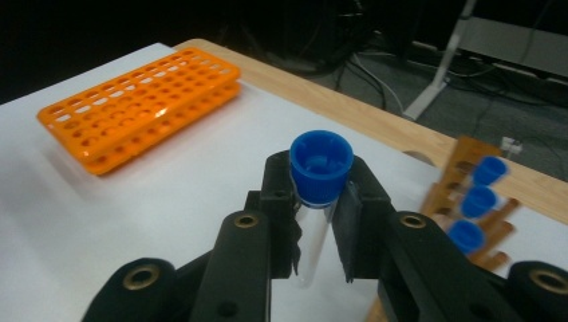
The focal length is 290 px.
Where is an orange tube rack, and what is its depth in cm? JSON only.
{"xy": [113, 120], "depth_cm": 34.8}
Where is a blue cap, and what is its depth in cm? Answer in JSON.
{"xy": [320, 150], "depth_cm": 9.1}
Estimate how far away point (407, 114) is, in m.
1.427
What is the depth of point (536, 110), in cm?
147.8
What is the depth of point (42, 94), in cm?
47.3
